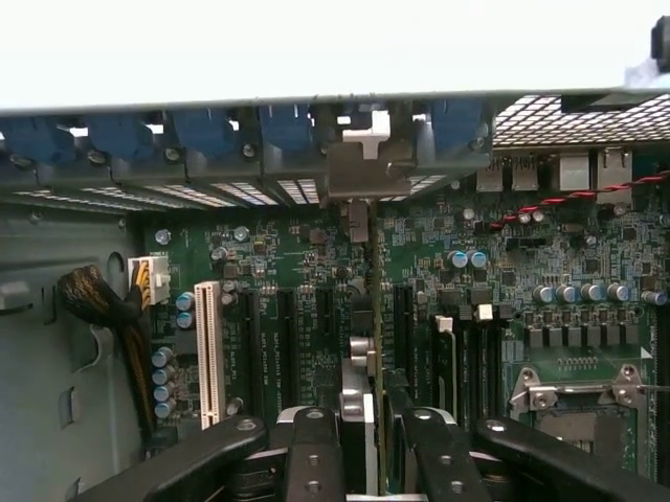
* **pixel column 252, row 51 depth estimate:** 6.8 centimetres.
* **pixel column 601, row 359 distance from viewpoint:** 22.2 centimetres.
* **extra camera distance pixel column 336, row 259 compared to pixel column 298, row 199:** 3.3 centimetres.
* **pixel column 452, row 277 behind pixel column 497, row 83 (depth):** 15.1 centimetres.
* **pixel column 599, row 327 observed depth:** 21.4 centimetres.
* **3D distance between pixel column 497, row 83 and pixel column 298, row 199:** 12.5 centimetres.
